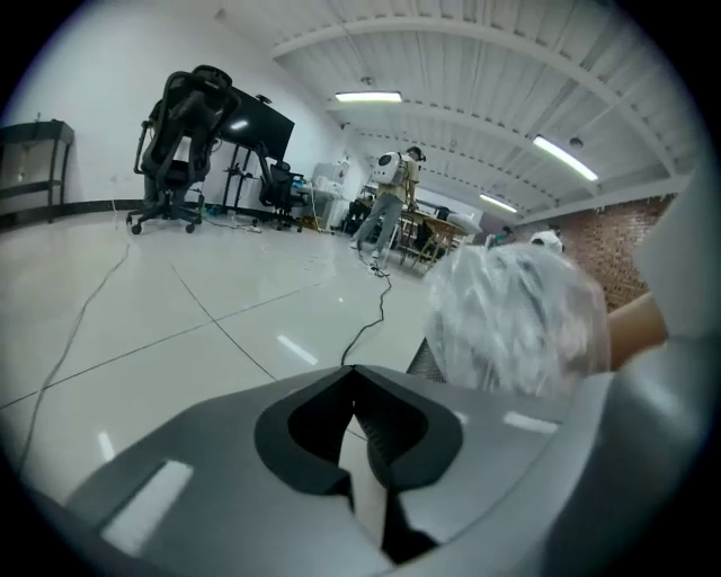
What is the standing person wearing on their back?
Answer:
The standing person has a white backpack on their back.
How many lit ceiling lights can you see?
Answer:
Three
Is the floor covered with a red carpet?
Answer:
No
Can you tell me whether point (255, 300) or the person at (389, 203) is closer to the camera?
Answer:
Point (255, 300)
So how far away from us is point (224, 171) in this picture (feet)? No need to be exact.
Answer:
6 ft
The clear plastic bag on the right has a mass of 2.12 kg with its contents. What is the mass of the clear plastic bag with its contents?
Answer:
2.12 kg
